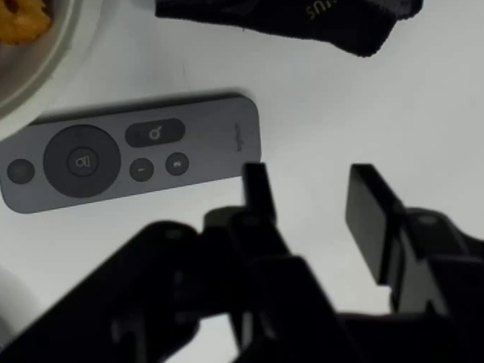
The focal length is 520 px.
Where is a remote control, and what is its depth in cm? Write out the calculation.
Pixel: (77, 161)
Edge pixels: (122, 112), (136, 193)
Size in pixels = sqrt((136 - 122)^2 + (193 - 112)^2) = 82 px
Actual size: about 4.5 cm
Distance from the camera = focal length * actual size / size in pixels = 520 * 4.5 / 82 = 28.5 cm
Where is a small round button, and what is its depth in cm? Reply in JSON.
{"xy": [140, 168], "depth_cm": 28.1}
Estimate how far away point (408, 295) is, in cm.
12.1
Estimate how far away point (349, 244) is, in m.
0.34
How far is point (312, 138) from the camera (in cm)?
31.5
